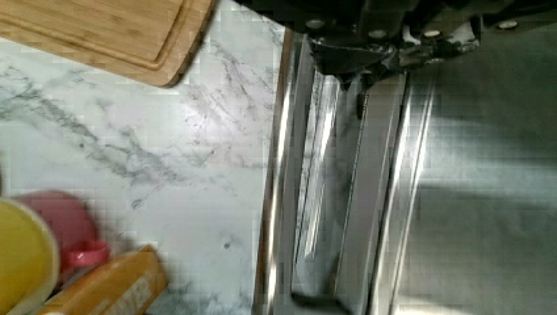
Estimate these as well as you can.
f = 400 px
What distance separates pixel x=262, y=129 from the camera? Around 42.1 cm.
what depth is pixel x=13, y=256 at Around 31.7 cm.
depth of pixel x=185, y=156 Around 42.6 cm.
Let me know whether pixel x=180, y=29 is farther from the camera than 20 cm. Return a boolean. True
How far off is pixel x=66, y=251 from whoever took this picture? Around 37.2 cm.
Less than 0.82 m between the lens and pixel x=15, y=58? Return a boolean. True
